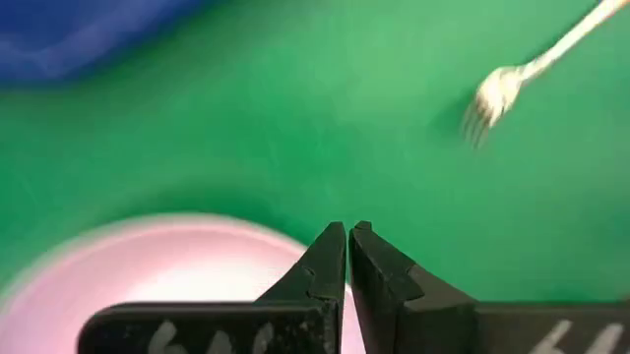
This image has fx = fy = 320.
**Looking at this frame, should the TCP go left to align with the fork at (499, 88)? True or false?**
false

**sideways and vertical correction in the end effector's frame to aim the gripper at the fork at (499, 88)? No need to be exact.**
Move 12 cm to the right and 4 cm up.

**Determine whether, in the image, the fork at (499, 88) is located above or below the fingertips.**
In the image, the fork at (499, 88) is above the fingertips.

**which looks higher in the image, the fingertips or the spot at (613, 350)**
The fingertips are higher in the image.

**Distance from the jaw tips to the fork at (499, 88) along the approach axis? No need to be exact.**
Looks like 14 cm.

